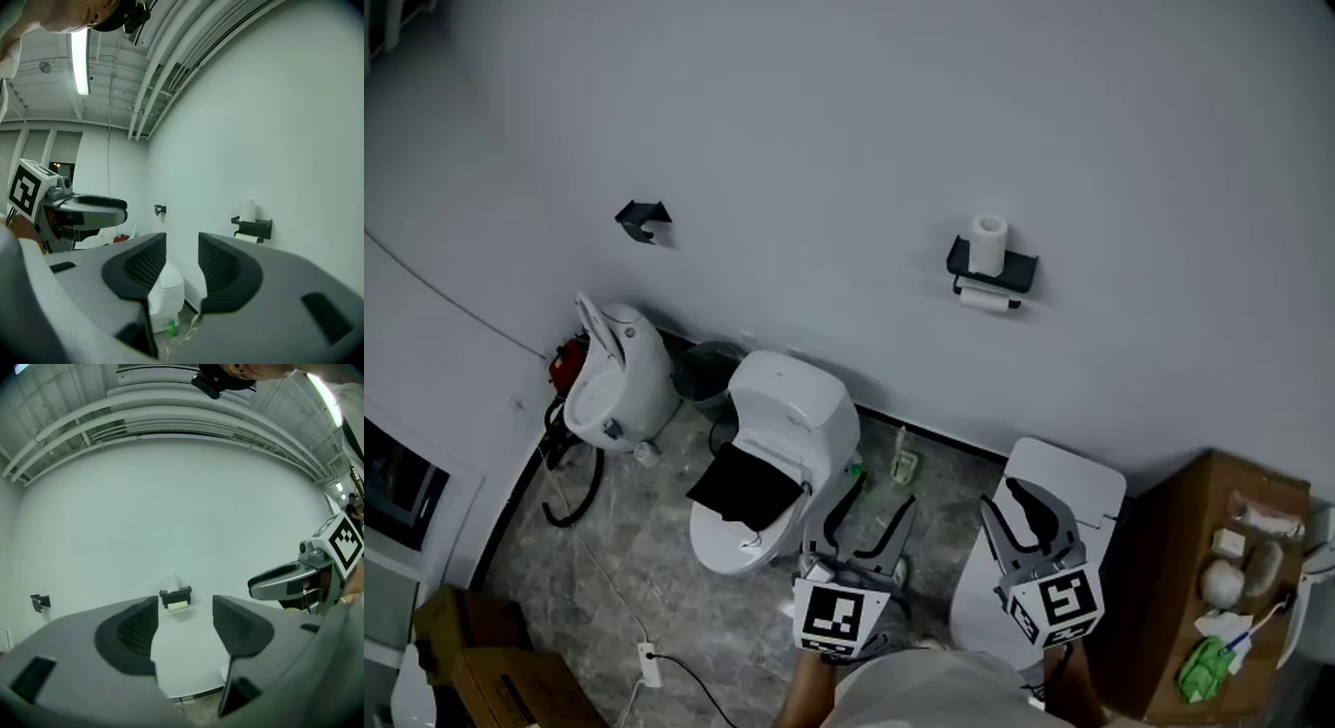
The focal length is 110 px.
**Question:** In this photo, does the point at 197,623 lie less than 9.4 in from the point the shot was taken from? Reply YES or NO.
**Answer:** NO

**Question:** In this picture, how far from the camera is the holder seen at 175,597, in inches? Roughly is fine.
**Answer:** About 21 in

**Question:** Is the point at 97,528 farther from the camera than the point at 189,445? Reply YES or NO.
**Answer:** NO

